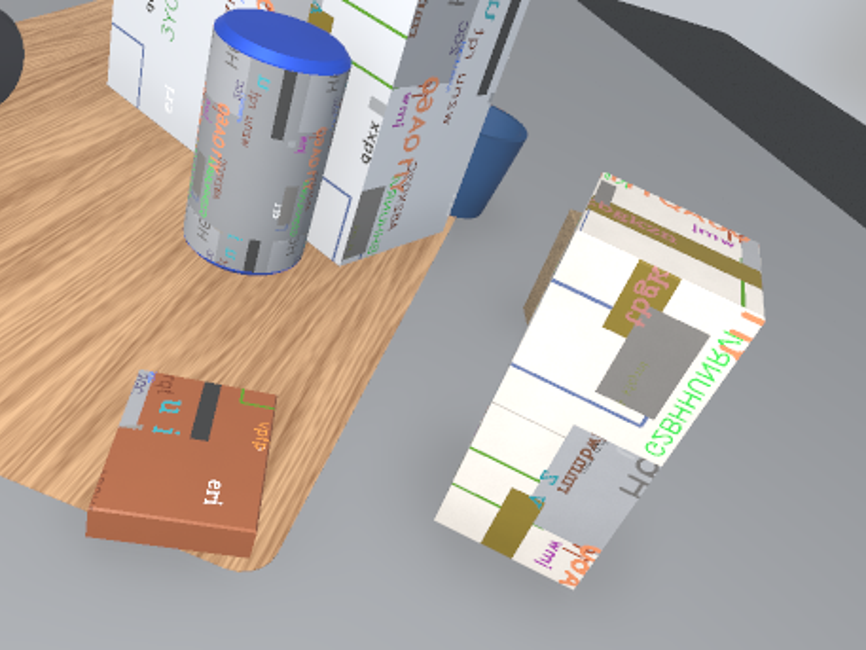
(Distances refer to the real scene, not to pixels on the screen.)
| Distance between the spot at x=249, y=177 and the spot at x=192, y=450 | 14.8cm |
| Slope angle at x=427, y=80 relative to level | 90° |
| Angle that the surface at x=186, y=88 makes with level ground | 90° |
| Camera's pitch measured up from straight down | 56° |
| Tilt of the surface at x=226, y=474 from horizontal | 0° |
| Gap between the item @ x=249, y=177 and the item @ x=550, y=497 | 14.1cm |
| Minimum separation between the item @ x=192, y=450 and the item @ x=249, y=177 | 10.2cm |
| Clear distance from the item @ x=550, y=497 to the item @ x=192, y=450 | 7.3cm |
